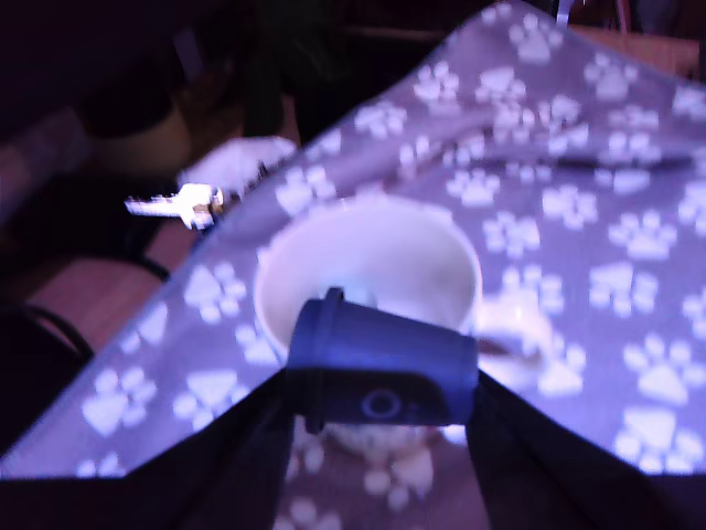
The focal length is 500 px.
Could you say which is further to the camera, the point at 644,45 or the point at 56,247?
the point at 644,45

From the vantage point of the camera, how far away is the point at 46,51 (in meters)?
0.215

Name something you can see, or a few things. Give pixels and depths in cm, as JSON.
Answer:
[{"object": "paw-print table cloth", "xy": [617, 288], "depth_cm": 25.7}, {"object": "white coffee cup", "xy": [371, 266], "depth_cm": 22.0}, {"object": "dark blue coffee capsule", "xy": [382, 364], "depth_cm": 11.0}]

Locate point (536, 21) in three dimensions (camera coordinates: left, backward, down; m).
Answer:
(-0.119, -0.331, -0.164)

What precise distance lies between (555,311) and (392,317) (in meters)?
0.161

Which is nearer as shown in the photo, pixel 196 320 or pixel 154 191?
pixel 196 320

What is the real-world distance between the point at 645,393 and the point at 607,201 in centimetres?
12.3

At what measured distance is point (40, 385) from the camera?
0.252m

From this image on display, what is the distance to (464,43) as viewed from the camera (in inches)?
13.78

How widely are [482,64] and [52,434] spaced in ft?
1.111

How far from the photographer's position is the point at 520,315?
0.178 m

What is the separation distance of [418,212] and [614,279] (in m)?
0.129

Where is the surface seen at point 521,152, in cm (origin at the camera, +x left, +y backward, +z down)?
(-10.4, -31.5, -7.3)

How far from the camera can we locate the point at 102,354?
243 millimetres

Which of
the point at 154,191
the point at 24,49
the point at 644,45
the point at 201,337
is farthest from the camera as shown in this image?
the point at 644,45

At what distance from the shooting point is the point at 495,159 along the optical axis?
323 mm

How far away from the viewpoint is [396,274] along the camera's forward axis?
8.65 inches

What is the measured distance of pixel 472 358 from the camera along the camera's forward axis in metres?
0.116
